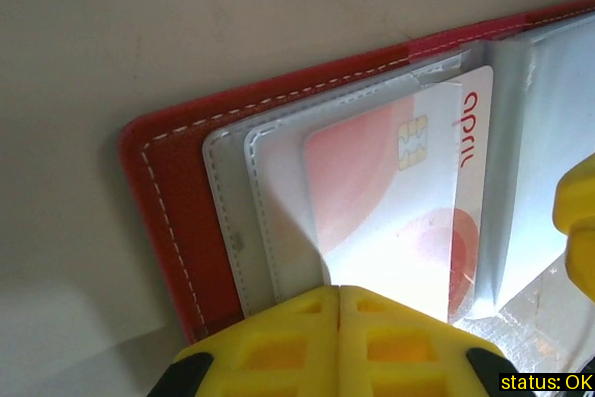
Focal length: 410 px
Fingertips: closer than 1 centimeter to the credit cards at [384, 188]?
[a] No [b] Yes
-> a
